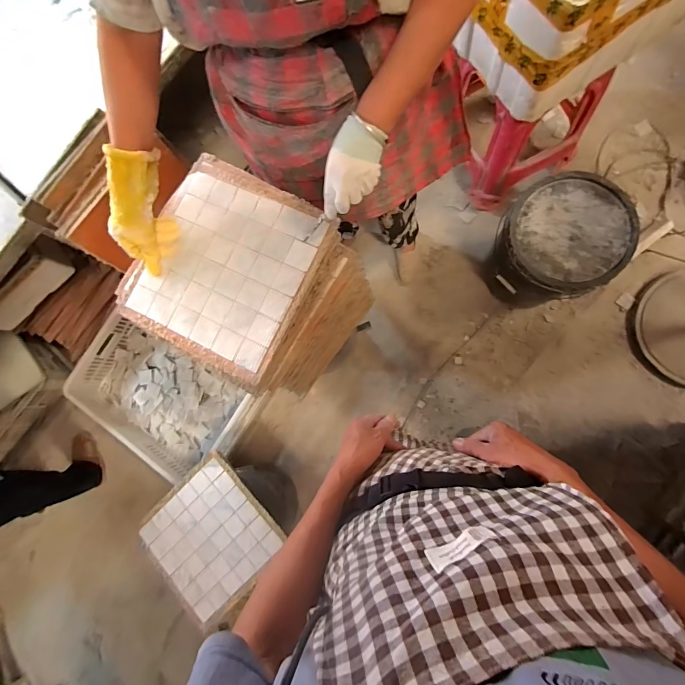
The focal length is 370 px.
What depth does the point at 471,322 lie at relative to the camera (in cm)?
138.0

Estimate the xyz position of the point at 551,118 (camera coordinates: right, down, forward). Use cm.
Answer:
(82.5, -88.5, 145.2)

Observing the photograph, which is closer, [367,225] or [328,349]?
[328,349]

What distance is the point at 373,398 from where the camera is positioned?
140.9cm

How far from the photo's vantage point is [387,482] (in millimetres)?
486

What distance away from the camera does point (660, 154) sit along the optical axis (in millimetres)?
1350

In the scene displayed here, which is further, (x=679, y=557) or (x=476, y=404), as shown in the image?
(x=476, y=404)

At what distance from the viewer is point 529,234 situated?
40.07 inches

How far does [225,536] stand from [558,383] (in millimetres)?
1187

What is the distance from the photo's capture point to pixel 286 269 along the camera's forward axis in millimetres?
683

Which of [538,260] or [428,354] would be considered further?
[428,354]

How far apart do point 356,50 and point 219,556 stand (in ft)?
3.875

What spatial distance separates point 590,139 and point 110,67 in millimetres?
1592

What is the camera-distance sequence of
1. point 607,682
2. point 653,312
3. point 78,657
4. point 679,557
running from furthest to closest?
point 78,657
point 653,312
point 679,557
point 607,682

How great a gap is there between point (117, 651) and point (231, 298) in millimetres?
1778

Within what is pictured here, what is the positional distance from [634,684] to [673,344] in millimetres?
1410

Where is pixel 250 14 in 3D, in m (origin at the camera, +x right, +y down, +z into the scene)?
(-0.112, -0.400, 0.448)

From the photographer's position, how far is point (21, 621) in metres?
1.543

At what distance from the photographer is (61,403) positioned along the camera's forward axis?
1577 mm

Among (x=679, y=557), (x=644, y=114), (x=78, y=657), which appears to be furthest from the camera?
(x=78, y=657)

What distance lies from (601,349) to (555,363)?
157mm

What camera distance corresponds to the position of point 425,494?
0.421 metres

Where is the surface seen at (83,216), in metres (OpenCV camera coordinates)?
(-0.646, -0.313, 0.917)
